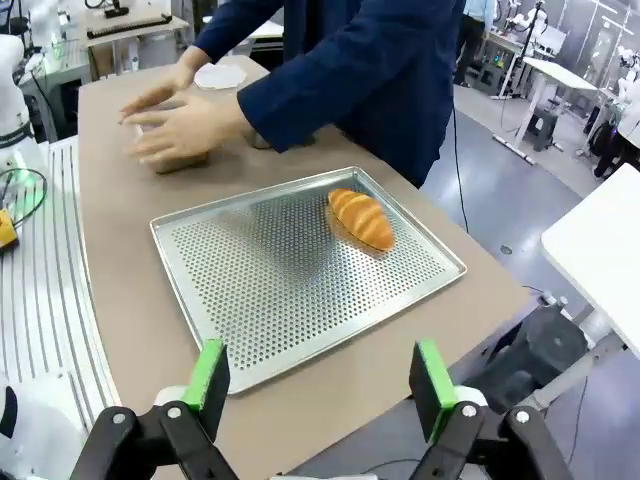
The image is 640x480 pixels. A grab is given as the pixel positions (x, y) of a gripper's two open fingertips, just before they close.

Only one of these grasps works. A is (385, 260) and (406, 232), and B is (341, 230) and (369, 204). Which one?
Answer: B

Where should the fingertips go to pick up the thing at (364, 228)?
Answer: [[357, 243], [390, 221]]

